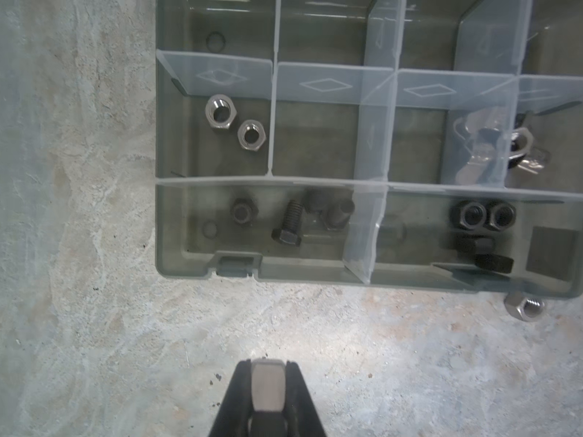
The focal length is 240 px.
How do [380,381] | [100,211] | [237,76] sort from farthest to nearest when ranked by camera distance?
[380,381], [100,211], [237,76]

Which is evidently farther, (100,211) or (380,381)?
(380,381)

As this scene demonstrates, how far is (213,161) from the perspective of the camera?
204mm

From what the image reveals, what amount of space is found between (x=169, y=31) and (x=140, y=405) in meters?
0.295

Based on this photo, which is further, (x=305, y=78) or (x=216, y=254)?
(x=216, y=254)

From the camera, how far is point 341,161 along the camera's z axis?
21.6cm

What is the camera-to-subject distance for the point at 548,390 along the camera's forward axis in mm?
252

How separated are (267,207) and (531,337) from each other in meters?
0.269

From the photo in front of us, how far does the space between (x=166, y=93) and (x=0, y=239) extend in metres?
0.199

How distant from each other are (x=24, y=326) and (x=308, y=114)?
310 millimetres

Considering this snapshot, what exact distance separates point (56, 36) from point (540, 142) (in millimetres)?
389

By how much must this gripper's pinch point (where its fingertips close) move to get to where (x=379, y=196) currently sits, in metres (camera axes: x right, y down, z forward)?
(0.067, -0.068, 0.074)

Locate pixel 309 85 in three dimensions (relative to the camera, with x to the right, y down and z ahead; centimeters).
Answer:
(1.1, -8.6, 17.8)

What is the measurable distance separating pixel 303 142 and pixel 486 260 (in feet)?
0.574

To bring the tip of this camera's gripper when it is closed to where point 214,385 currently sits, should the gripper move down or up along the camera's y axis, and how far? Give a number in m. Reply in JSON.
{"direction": "down", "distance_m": 0.091}

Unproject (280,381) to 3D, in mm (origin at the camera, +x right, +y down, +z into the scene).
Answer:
(-4, 49, 76)

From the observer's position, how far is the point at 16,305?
192 millimetres

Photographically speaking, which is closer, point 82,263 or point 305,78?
point 305,78

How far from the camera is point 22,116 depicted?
18.5cm

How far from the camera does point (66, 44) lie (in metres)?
0.187

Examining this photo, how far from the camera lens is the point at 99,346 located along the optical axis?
0.663 feet

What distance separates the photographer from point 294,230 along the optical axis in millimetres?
199

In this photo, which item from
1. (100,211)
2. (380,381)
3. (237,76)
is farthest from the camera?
(380,381)

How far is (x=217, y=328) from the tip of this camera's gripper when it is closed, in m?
0.141

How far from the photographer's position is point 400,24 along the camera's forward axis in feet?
0.515

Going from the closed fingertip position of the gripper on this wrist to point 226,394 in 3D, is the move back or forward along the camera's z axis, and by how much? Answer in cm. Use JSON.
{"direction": "back", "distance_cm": 2.1}

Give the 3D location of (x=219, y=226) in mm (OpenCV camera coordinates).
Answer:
(-64, 7, 207)
